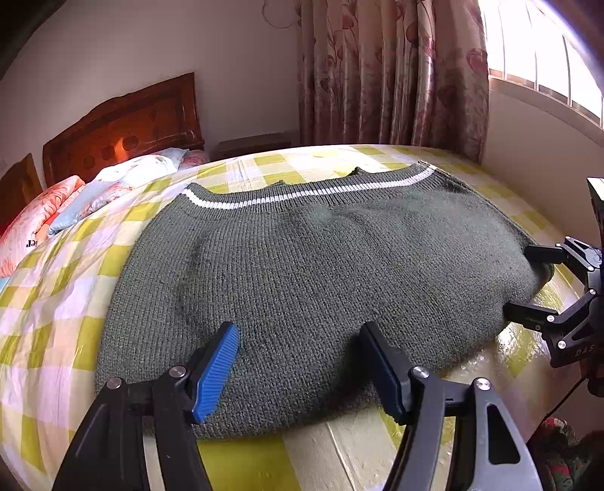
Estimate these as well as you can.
How far off is the spot at x=286, y=300 from whoever took this picture, in centimeters? Round it. Return JSON. Answer: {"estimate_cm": 14}
How far off is the dark green sweater located at x=321, y=272 from whoever took this picture, in centimeters? Round it. Return JSON. Answer: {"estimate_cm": 16}
How far off is the spot at x=426, y=116 from whoever took this picture, in centimeters? Round it. Return JSON. Answer: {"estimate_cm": 50}
How far off is the spot at x=305, y=125 from whoever took this picture, in centimeters? Round it. Return JSON. Answer: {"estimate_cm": 140}
How far off is the spot at x=375, y=113 from whoever took this picture, in centimeters? Round it. Return JSON. Answer: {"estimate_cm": 75}
How far off is the spot at x=452, y=299 from whoever took this picture, in centimeters? Round it. Return JSON. Answer: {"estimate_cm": 13}
At what distance from the camera does the spot at x=414, y=393 appear, in centimeters? Round it. Return JSON. Answer: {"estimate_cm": 7}
